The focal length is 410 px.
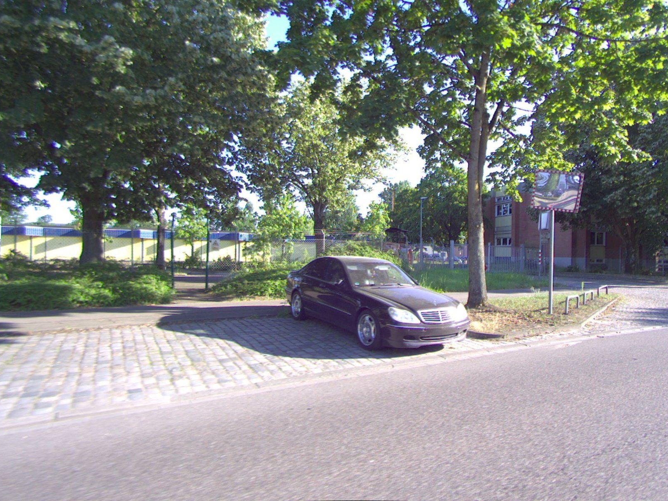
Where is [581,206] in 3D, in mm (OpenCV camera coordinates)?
(17343, -2941, 27786)

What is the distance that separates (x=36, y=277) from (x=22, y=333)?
13.9 feet

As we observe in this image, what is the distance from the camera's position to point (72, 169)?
12661mm

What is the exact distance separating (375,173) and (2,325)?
1414 cm

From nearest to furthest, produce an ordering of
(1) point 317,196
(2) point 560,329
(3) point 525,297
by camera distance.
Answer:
(2) point 560,329 < (3) point 525,297 < (1) point 317,196

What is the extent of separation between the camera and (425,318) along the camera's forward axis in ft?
21.2

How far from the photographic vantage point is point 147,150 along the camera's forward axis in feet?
44.2

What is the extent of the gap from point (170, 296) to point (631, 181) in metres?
27.6

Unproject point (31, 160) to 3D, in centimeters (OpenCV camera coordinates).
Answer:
(-1002, -286, 1435)

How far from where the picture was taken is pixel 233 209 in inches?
642

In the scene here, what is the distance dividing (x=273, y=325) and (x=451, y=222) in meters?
45.8

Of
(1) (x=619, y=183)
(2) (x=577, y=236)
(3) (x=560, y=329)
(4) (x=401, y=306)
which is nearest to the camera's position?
(4) (x=401, y=306)

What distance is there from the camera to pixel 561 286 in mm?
17052

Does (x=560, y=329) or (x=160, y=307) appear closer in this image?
(x=560, y=329)

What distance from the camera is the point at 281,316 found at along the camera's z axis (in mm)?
9445

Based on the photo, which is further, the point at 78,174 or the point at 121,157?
the point at 78,174

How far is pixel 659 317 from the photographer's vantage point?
33.2 feet

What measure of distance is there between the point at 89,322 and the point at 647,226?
110 feet

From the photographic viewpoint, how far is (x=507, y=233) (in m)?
48.4

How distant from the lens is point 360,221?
139 feet

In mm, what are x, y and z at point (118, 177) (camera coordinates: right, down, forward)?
(-6484, -2129, 12858)

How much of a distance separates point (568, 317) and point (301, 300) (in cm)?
609

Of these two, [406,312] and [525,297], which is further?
[525,297]
